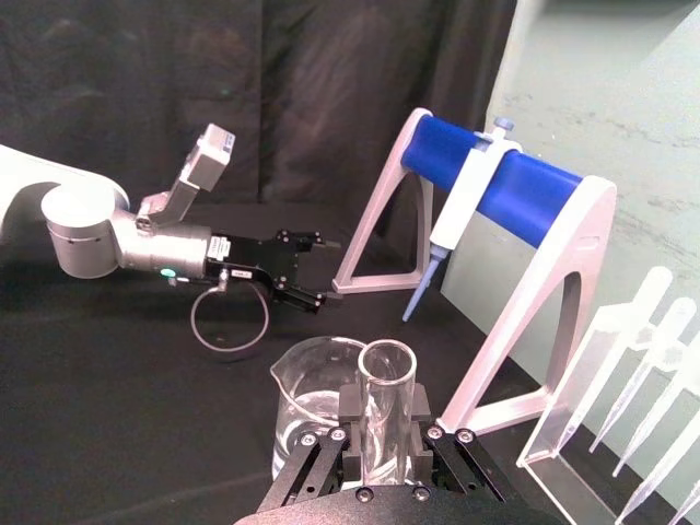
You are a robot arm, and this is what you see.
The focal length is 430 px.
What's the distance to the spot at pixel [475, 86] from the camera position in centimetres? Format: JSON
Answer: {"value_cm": 89.7}
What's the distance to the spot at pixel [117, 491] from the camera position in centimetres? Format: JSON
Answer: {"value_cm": 33.7}
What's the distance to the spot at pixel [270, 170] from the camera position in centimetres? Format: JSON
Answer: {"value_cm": 88.9}
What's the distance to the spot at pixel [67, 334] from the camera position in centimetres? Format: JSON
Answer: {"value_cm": 47.5}
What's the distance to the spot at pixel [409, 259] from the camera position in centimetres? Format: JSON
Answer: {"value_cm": 111.0}
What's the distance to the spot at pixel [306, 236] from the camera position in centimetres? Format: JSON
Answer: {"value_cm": 51.5}
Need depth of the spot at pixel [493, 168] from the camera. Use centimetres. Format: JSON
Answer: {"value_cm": 42.1}
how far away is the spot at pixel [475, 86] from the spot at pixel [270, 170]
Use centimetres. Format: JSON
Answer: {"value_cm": 46.1}
